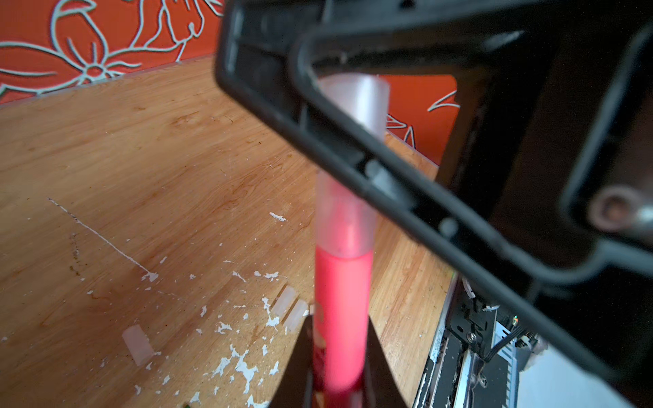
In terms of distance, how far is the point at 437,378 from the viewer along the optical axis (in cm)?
31.6

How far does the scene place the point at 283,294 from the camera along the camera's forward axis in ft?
1.02

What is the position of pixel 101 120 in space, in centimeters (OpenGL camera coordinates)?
(-38.9, 11.9, -38.5)

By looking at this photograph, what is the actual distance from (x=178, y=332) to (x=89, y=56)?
500 mm

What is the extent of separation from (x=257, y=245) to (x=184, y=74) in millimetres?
418

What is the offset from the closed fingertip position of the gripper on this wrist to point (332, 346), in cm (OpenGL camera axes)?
(0.1, 1.5, 3.6)

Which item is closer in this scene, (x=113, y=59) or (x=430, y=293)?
(x=430, y=293)

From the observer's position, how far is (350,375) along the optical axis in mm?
62

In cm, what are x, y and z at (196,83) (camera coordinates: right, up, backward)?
(-29.8, 23.1, -50.1)

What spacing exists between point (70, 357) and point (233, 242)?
7.12 inches

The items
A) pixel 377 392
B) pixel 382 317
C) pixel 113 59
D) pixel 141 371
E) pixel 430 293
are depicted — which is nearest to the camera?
pixel 377 392

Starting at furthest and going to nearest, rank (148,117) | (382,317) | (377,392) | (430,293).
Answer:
(148,117) > (430,293) > (382,317) > (377,392)

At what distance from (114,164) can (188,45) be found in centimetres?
35.5

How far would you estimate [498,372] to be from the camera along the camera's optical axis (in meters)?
0.34

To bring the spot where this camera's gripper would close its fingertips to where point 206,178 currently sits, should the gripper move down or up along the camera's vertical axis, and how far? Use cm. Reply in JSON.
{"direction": "up", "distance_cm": 7.9}

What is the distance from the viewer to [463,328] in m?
0.36

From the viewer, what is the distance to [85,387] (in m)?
0.22

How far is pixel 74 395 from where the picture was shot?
0.22 m

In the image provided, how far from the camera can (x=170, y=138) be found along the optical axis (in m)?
0.40

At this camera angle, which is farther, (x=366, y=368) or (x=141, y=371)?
(x=141, y=371)

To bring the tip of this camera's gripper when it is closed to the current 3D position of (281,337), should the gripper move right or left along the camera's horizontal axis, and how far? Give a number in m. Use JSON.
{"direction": "left", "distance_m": 0.063}

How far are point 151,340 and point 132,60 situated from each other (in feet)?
1.70

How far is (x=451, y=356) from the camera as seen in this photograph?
33.6 centimetres

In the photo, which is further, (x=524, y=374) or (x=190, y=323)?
(x=524, y=374)

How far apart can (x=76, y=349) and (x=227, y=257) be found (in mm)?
158

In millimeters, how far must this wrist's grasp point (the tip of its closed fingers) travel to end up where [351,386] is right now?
33

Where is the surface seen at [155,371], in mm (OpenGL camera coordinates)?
(-186, -172, -241)
